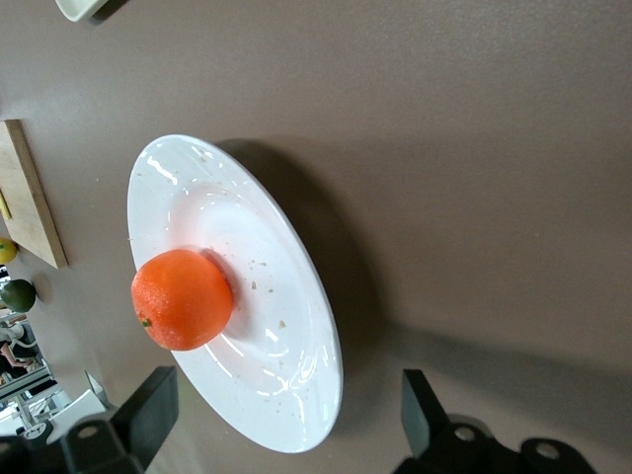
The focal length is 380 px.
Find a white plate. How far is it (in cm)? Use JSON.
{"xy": [269, 374], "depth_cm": 28.6}
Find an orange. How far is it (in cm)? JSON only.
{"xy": [181, 291], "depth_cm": 26.1}
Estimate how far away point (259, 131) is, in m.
0.223
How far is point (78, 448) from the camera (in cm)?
9.8
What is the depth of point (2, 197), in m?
0.737
